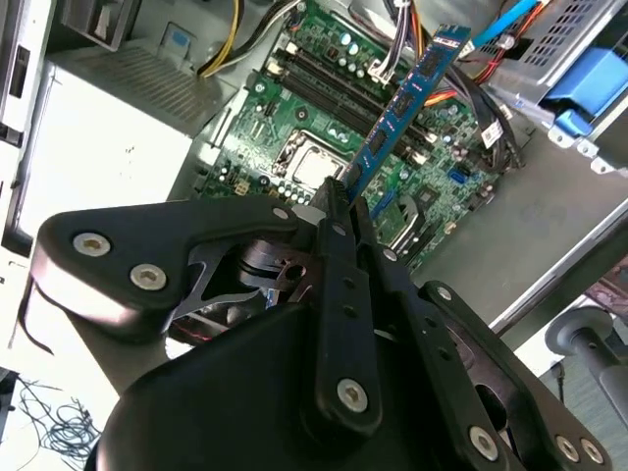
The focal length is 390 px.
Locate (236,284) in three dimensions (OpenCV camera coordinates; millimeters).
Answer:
(-22, 15, 112)

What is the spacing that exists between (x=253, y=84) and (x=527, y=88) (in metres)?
0.21

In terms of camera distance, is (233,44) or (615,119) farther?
(233,44)

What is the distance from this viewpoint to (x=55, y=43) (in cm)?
20.0

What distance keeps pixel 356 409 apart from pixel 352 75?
0.31 metres

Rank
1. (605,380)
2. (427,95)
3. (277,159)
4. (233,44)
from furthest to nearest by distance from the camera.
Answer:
(605,380), (277,159), (233,44), (427,95)

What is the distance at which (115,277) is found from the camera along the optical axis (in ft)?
0.23

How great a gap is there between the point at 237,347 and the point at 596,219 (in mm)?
256

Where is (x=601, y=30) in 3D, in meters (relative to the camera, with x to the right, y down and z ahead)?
(0.156, -0.109, 0.208)

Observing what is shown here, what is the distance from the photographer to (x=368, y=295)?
0.314 feet

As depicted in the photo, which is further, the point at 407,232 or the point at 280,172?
the point at 280,172

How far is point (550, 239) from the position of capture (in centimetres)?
28.9

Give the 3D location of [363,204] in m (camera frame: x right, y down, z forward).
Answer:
(0.020, -0.011, 0.155)

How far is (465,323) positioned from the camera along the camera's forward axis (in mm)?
111

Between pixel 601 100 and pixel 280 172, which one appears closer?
pixel 601 100

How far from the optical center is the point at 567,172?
30.4 cm

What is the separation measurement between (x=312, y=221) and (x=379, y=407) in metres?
0.08

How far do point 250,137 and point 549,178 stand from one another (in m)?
0.26

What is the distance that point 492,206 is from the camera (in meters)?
0.36

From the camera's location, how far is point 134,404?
57 millimetres

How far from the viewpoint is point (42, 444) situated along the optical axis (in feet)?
5.86

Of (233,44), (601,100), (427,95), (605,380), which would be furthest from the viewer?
(605,380)
